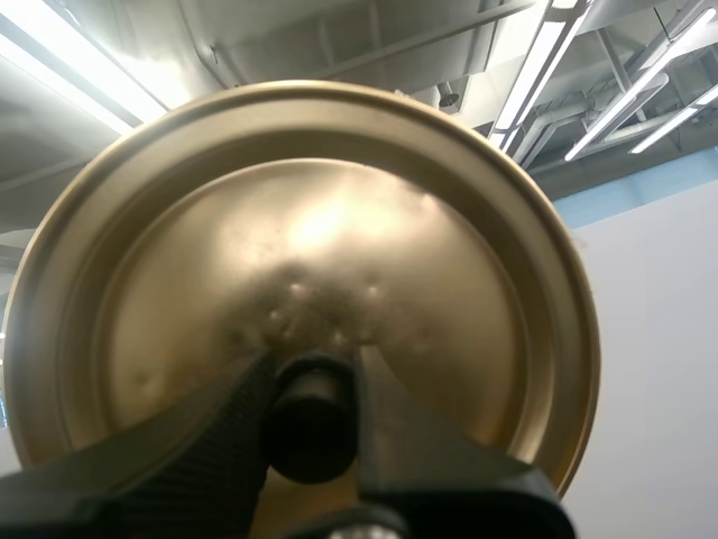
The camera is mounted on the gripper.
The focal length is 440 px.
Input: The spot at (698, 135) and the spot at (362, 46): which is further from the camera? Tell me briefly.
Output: The spot at (698, 135), it's more distant.
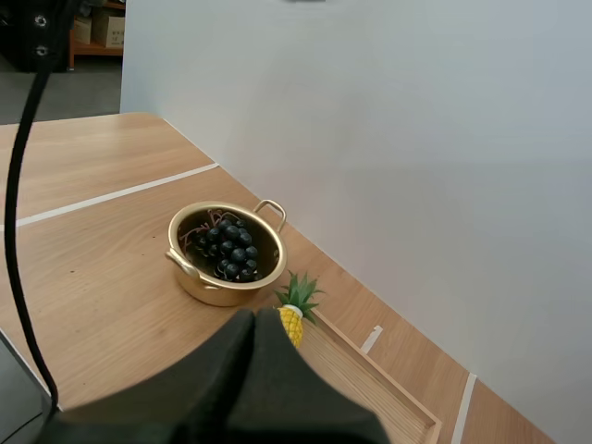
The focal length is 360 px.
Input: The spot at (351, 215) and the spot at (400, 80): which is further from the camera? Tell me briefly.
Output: The spot at (351, 215), it's more distant.
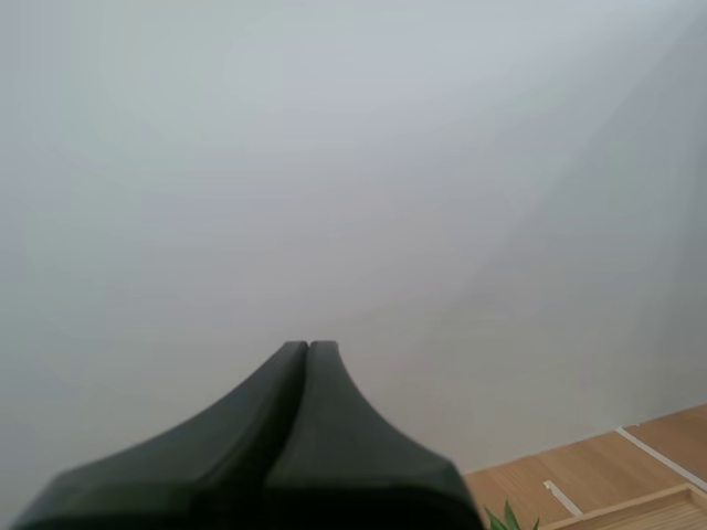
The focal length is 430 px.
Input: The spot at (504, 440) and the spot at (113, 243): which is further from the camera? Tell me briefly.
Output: The spot at (504, 440), it's more distant.
